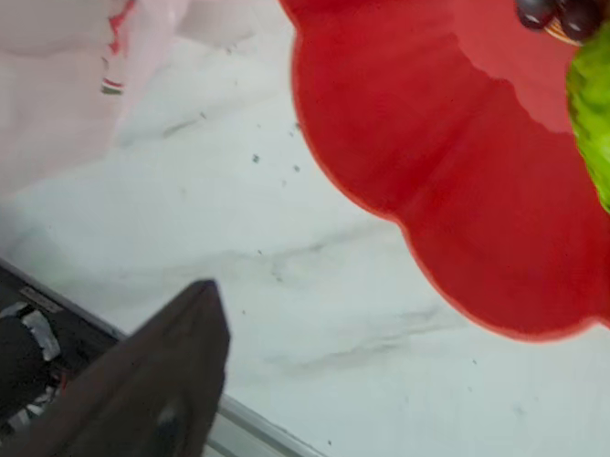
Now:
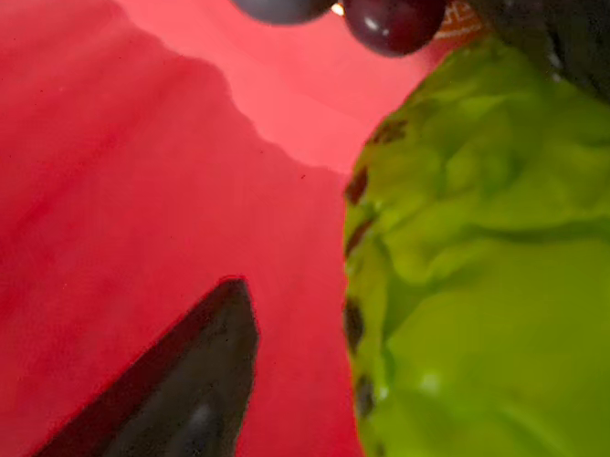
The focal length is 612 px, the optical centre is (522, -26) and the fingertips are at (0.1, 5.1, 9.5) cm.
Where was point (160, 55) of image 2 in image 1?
[485, 78]
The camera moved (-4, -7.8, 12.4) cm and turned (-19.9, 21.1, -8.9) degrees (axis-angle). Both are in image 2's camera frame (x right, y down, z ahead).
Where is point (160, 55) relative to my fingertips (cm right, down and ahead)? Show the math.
In image 1: (485, 78)
Lens distortion: small
Corrected for the turn = (485, 78) rotated by (19.9, -21.1, 8.9) degrees = (240, -166)
Shift in y = -166 - 55 = -221 px
Pixels from centre = -166 - (-26) = -140 px
Depth = (focal length * move down - pixels from centre * move ahead) / shift = (612 * (-7.8) - (-140) * 12.4) / (-221) = (-4773.6 - (-1736)) / (-221) = -3037.6 / (-221) = 13.7 cm
Right of the camera = (x - centre x) * depth / focal length = (160 - 522) * 13.7 / 612 = -8.1 cm
Down from the camera = (y - centre y) * depth / focal length = (55 - (-26)) * 13.7 / 612 = 1.8 cm
From the fingertips = (right, down, depth) - fingertips = (-8.1, 1.8, 13.7) - (0.1, 5.1, 9.5) = (-8.2, -3.3, 4.2) cm
Would closing now pinch that exact spot? no
